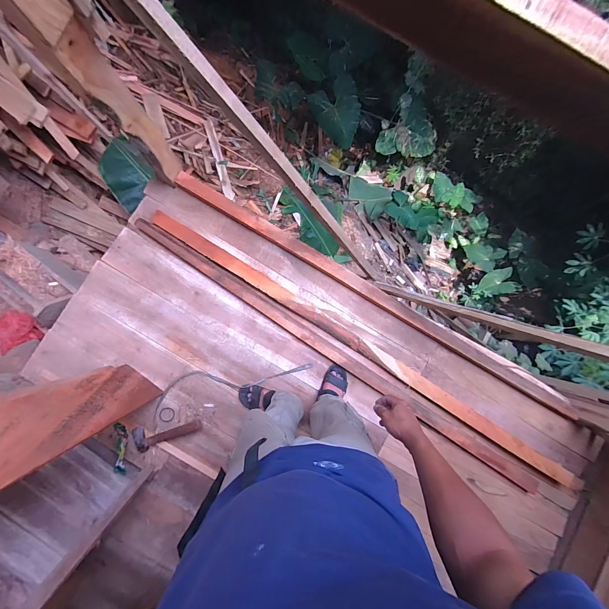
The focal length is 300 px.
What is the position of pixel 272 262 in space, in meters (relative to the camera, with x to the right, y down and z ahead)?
(-0.144, -0.188, 1.356)

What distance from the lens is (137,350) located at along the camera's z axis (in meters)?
1.278

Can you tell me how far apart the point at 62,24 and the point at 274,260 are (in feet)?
2.961

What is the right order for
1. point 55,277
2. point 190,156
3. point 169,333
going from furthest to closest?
point 190,156
point 55,277
point 169,333

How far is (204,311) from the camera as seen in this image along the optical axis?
131.3 centimetres

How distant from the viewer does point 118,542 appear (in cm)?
120.2

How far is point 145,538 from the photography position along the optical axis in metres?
1.209

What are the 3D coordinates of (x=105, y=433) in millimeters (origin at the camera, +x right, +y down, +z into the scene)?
(-832, 538, 1255)

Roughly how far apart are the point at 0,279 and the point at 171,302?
859 mm

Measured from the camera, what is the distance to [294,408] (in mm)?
1204

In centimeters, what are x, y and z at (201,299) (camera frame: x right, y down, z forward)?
(-45.2, -2.1, 131.8)

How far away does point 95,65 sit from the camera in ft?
2.630

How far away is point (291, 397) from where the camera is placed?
125.2 centimetres

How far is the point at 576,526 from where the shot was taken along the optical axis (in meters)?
1.409

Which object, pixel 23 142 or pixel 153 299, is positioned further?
pixel 23 142

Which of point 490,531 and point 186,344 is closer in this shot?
point 490,531

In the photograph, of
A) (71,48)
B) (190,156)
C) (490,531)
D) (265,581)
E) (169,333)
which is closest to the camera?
(265,581)

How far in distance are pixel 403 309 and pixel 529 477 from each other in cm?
96.9

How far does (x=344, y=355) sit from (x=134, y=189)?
2.038 m

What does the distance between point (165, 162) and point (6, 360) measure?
109.3 cm

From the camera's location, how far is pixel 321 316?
1317 millimetres

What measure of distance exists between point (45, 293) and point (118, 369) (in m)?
0.641
